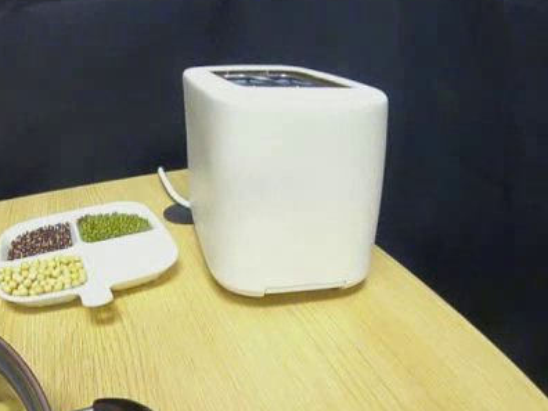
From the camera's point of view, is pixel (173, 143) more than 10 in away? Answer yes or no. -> yes
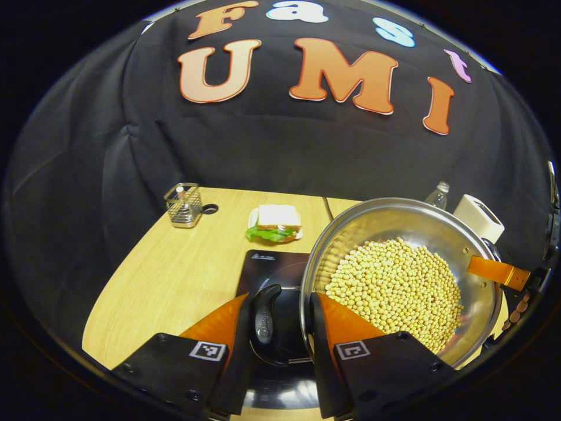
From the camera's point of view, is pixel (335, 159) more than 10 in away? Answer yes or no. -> yes
